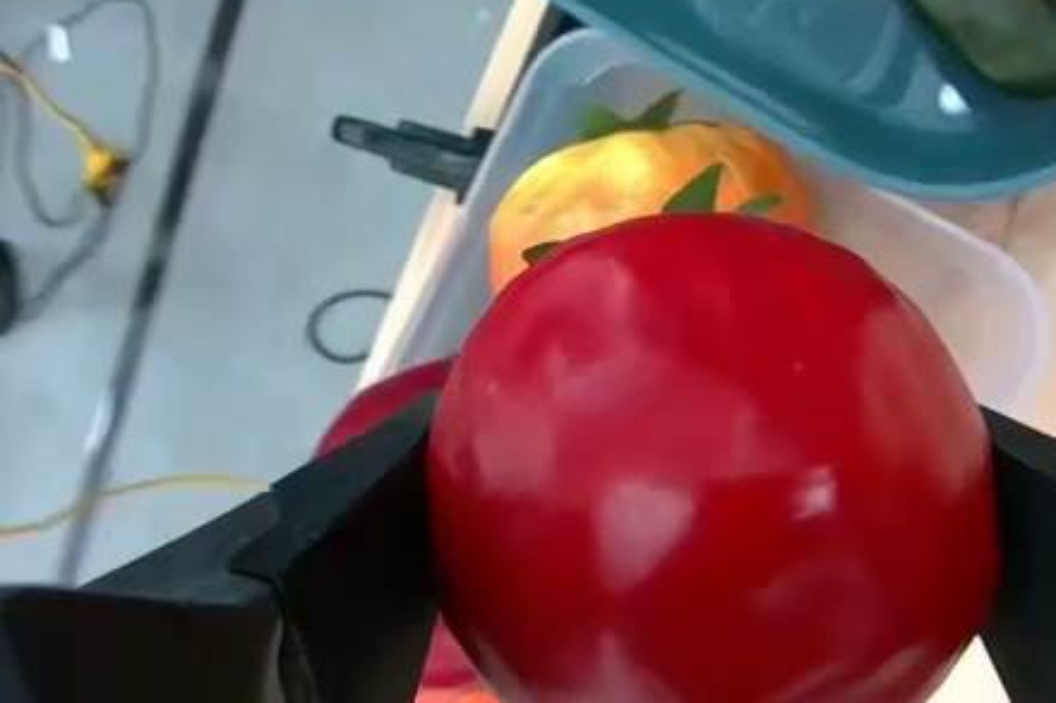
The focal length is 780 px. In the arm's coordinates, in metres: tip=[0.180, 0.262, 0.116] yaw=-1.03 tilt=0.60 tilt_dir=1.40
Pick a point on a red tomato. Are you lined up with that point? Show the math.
Red tomato: at (714, 469)
Where the gripper would land, going straight down: (694, 434)
Error right in the picture ~ 0.017 m
Error up in the picture ~ 0.004 m
Picture right, in the arm's axes = (cos(yaw), sin(yaw)) = (cos(-1.03), sin(-1.03)) = (0.515, -0.857)
Picture up, in the arm's axes = (-sin(yaw), cos(yaw)) = (0.857, 0.515)
Move = error right * picture right + error up * picture up = 0.017 * (0.515, -0.857) + 0.004 * (0.857, 0.515) = (0.012, -0.013) m
Target = tip + move = (0.180, 0.262) + (0.012, -0.013) = (0.192, 0.249) m
Length of the move = sqrt(0.012**2 + (-0.013)**2) = 0.018 m
Lined up (within 0.02 m)? 0.018 < 0.02, so yes
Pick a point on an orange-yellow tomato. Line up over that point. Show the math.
Orange-yellow tomato: at (651, 183)
Where the gripper would land, going straight down: (694, 434)
Error right in the picture ~ -0.027 m
Error up in the picture ~ 0.044 m
Picture right, in the arm's axes = (cos(yaw), sin(yaw)) = (cos(-1.03), sin(-1.03)) = (0.515, -0.857)
Picture up, in the arm's axes = (-sin(yaw), cos(yaw)) = (0.857, 0.515)
Move = error right * picture right + error up * picture up = -0.027 * (0.515, -0.857) + 0.044 * (0.857, 0.515) = (0.024, 0.046) m
Target = tip + move = (0.180, 0.262) + (0.024, 0.046) = (0.204, 0.308) m
Length of the move = sqrt(0.024**2 + 0.046**2) = 0.052 m
Already lined up (within 0.02 m)? 0.052 >= 0.02, so no
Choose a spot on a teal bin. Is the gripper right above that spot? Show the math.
Teal bin: at (810, 63)
Where the gripper would land, going straight down: (694, 434)
Error right in the picture ~ -0.010 m, ignoring height (the point only appears right of the landing spot because of the viewpoint)
Error up in the picture ~ 0.086 m
Picture right, in the arm's axes = (cos(yaw), sin(yaw)) = (cos(-1.03), sin(-1.03)) = (0.515, -0.857)
Picture up, in the arm's axes = (-sin(yaw), cos(yaw)) = (0.857, 0.515)
Move = error right * picture right + error up * picture up = -0.010 * (0.515, -0.857) + 0.086 * (0.857, 0.515) = (0.069, 0.053) m
Target = tip + move = (0.180, 0.262) + (0.069, 0.053) = (0.249, 0.315) m
Length of the move = sqrt(0.069**2 + 0.053**2) = 0.087 m
Lined up (within 0.02 m)? 0.087 >= 0.02, so no
